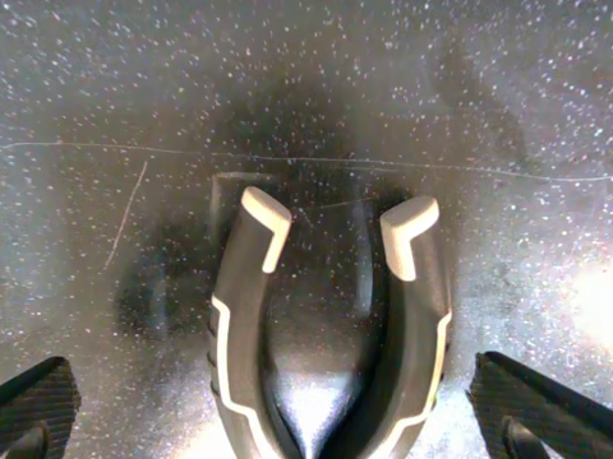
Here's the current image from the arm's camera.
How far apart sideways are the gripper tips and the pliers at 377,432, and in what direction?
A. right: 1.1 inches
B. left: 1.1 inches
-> A. right: 1.1 inches
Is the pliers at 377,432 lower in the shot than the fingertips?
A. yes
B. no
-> A. yes
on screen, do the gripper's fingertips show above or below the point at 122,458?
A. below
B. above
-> B. above
